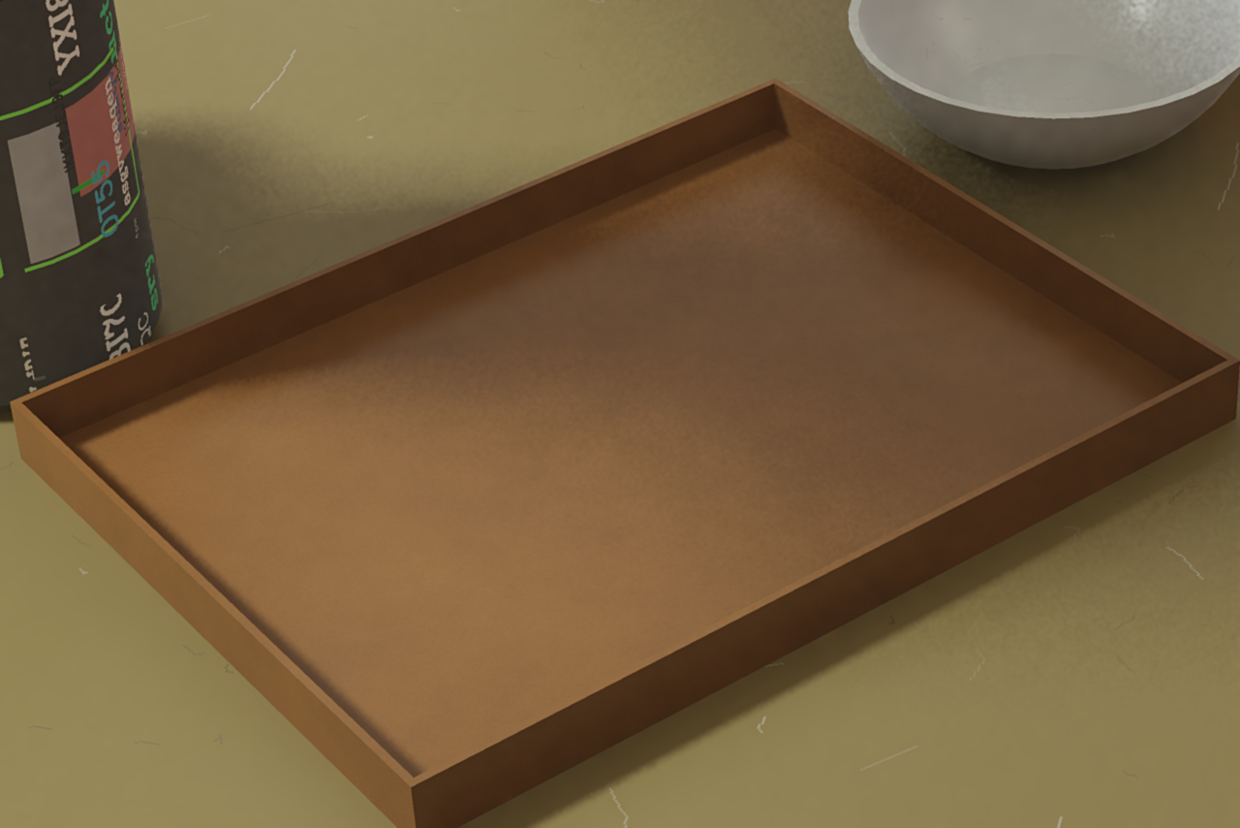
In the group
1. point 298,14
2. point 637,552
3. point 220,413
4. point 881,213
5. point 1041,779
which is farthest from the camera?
point 298,14

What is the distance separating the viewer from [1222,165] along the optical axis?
3.250ft

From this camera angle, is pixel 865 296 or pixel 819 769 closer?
pixel 819 769

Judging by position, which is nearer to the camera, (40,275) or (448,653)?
(448,653)

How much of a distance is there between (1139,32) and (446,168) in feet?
0.73

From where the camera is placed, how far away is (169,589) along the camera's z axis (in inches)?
33.11

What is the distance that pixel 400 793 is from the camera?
762mm

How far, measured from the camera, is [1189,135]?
39.60 inches

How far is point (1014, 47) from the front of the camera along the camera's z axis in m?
1.04

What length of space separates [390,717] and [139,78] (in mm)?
343

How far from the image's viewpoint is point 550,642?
0.82 metres

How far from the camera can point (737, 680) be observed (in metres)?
0.81

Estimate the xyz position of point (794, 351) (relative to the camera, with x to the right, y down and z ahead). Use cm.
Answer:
(4.9, -1.7, 91.8)

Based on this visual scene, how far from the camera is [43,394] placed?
0.89 metres

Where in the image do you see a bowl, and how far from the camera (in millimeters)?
(1051, 72), 1033 millimeters

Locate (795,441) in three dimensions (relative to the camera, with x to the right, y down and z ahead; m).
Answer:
(0.047, 0.007, 0.883)

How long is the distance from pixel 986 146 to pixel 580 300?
0.429ft

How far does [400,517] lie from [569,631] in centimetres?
6.8
